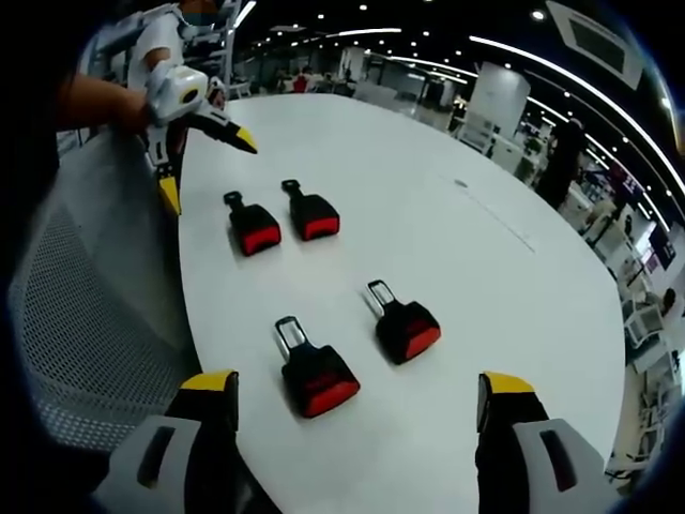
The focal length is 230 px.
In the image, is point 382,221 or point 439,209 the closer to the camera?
point 382,221

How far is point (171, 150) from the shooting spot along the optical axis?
203 mm

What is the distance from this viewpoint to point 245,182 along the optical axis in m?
0.37

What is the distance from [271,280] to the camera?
24.1 cm

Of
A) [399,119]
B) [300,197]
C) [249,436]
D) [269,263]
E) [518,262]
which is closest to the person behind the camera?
[249,436]

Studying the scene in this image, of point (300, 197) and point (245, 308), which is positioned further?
point (300, 197)

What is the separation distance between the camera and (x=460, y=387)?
190 millimetres

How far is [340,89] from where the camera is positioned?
12.420ft

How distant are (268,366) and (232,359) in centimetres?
3.5

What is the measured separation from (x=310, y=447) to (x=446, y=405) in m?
0.13

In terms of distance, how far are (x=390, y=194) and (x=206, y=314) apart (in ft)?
1.18

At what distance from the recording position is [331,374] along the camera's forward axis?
0.16 metres

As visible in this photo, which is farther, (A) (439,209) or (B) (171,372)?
(A) (439,209)

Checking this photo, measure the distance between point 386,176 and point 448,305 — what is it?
319mm

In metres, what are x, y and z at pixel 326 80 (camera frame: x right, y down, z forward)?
(-0.488, -4.028, 3.723)

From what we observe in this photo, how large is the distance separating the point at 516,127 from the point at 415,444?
4.94 m

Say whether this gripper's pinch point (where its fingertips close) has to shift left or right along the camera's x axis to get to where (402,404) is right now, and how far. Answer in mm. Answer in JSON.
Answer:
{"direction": "right", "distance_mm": 44}

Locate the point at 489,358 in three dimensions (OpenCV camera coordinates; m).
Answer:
(0.165, 0.109, 0.215)

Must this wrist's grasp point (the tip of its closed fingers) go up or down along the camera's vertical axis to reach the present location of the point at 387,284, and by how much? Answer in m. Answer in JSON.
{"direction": "up", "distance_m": 0.040}

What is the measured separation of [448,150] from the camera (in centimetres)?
77.0

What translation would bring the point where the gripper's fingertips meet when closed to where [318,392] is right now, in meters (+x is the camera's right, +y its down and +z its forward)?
(-0.027, 0.032, 0.024)

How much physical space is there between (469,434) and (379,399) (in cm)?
10.5

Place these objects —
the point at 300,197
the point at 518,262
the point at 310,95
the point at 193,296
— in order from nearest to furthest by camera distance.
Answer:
1. the point at 193,296
2. the point at 300,197
3. the point at 518,262
4. the point at 310,95

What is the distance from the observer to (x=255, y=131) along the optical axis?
1.923ft

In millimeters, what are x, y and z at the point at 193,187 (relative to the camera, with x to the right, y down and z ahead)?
(-297, -148, 340)

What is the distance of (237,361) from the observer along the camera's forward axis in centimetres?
17.5

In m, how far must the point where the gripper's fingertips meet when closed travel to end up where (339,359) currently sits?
0.05
